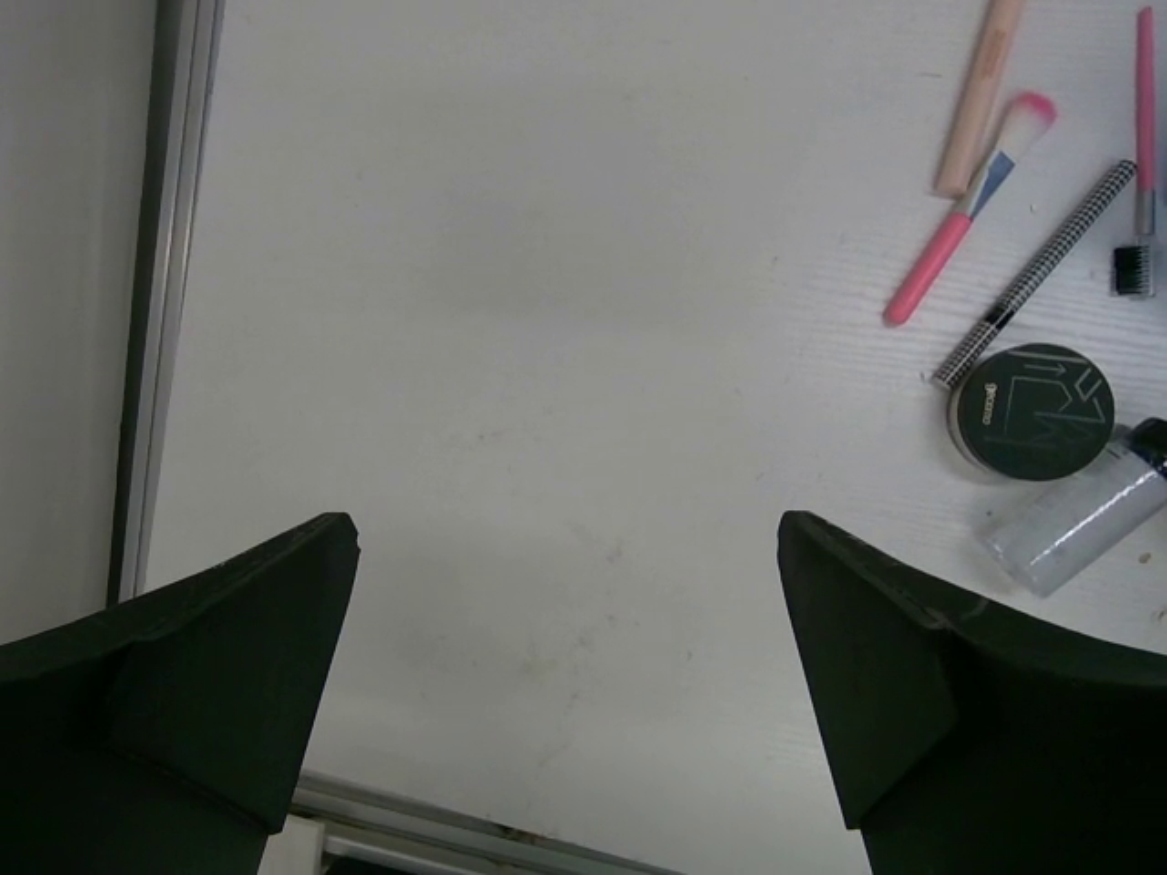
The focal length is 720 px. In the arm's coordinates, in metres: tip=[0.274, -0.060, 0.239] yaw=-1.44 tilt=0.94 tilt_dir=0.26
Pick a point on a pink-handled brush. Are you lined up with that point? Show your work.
Pink-handled brush: pixel (1031, 117)
Spot straight below the gripper: (657, 493)
Gap right in the picture ~ 0.182 m
Gap up in the picture ~ 0.178 m
Picture right, in the arm's axes = (cos(yaw), sin(yaw)) = (cos(-1.44), sin(-1.44)) = (0.130, -0.991)
Picture up, in the arm's axes = (-sin(yaw), cos(yaw)) = (0.991, 0.130)
Move = gap right * picture right + gap up * picture up = 0.182 * (0.130, -0.991) + 0.178 * (0.991, 0.130) = (0.200, -0.157) m
Goal = tip + move = (0.274, -0.060) + (0.200, -0.157) = (0.474, -0.217) m
Distance to move = sqrt(0.200**2 + (-0.157)**2) = 0.254 m
Lined up (within 0.02 m)? 0.254 >= 0.02, so no
